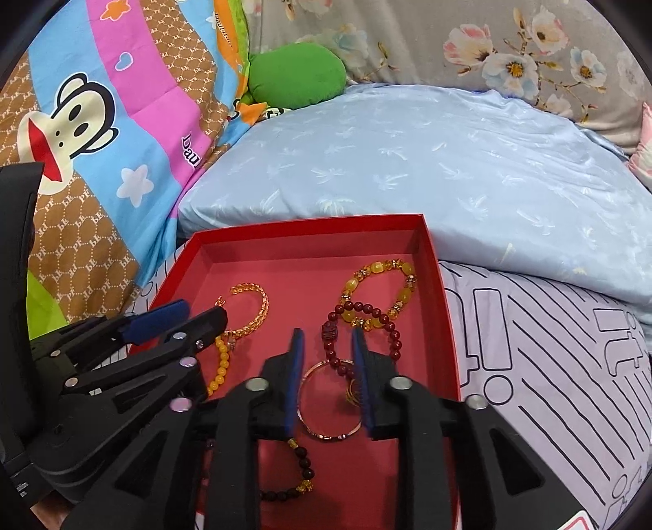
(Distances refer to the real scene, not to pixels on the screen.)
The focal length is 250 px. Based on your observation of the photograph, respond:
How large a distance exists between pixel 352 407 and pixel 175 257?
0.302 m

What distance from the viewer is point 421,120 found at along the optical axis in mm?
430

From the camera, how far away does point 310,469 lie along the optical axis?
12.5cm

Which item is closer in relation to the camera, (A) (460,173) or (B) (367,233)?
(B) (367,233)

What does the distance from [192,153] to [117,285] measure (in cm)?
26.3

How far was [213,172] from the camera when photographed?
1.287 feet

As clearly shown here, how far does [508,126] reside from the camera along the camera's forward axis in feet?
1.344

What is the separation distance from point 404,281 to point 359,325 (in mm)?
61

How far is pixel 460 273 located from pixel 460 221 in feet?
0.167

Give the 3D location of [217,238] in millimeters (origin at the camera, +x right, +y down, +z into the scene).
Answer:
(-118, -39, 253)

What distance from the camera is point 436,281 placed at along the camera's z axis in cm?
16.4

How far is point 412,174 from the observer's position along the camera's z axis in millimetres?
281

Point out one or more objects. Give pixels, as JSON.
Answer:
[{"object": "dark red bead bracelet", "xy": [369, 312]}, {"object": "thin rose-gold bangle", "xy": [313, 433]}]

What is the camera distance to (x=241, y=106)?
53.4cm

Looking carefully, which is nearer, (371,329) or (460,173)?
(371,329)

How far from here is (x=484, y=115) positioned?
1.511 ft

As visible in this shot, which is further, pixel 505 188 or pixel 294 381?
pixel 505 188

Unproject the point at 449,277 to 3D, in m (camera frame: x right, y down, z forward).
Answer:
(0.112, 0.003, 0.213)
